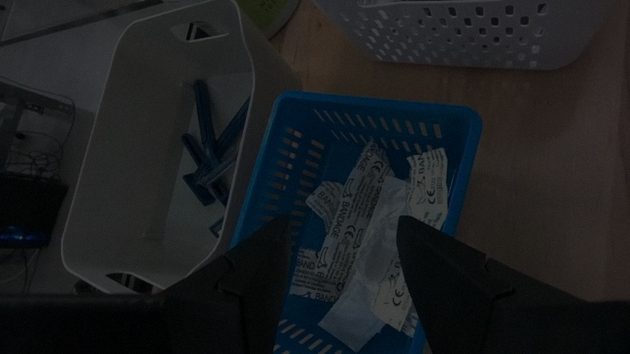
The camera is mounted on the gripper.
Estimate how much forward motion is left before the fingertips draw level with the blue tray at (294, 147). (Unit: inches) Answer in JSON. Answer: {"value_in": 4.0}
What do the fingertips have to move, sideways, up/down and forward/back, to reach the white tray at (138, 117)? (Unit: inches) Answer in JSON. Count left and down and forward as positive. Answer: {"left_in": 6.5, "down_in": -0.5, "forward_in": 7.0}
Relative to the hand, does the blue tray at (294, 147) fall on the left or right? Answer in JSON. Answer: {"value": "left"}
